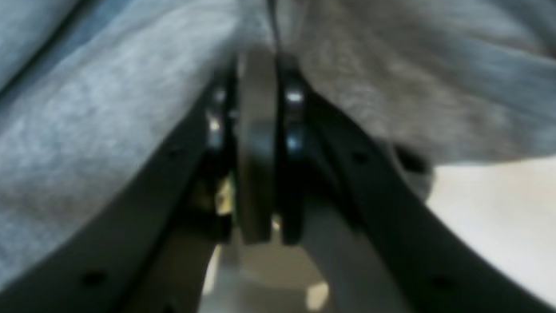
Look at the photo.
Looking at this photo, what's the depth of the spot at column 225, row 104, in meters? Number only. 0.10
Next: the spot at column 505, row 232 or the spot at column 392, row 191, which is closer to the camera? spot at column 392, row 191
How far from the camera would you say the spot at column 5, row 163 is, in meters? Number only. 0.12
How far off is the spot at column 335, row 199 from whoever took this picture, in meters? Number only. 0.08
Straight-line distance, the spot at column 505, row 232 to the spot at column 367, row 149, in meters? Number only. 0.08
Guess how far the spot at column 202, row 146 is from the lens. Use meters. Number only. 0.09
